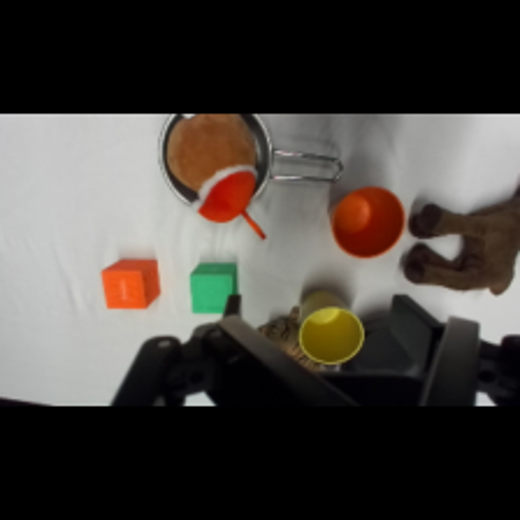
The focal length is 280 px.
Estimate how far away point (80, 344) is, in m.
0.47
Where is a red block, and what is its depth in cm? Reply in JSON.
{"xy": [128, 284], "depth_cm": 38.3}
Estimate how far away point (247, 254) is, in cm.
41.4
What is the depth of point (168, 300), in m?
0.44
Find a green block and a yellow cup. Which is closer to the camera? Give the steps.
Green block: at (212, 284), depth ≈ 37.8 cm
Yellow cup: at (328, 333), depth ≈ 41.7 cm
Comparison: 37.8 < 41.7
Answer: green block
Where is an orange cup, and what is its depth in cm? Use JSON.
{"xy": [367, 224], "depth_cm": 38.7}
